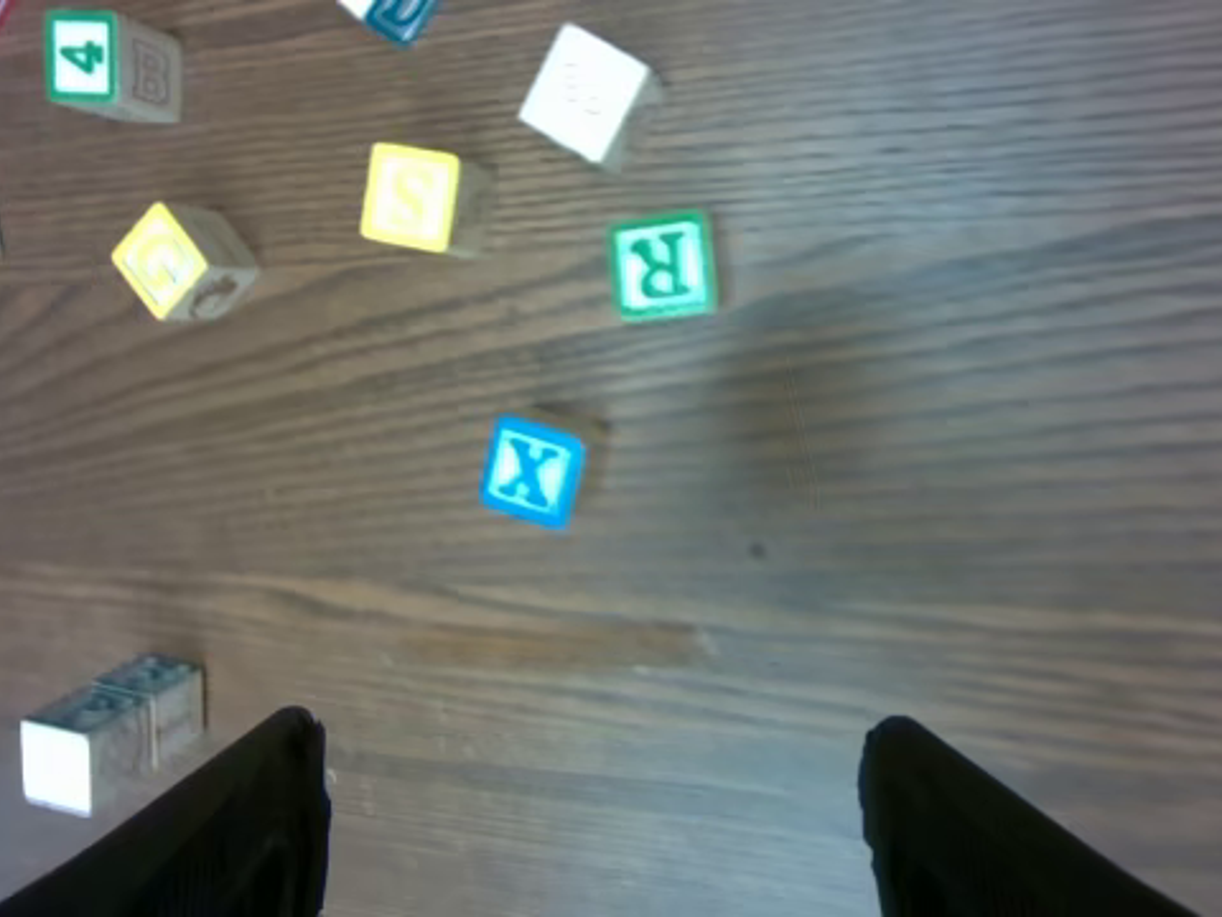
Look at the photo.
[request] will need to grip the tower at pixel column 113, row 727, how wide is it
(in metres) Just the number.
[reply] 0.041
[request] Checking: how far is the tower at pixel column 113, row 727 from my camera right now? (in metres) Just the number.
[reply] 0.300
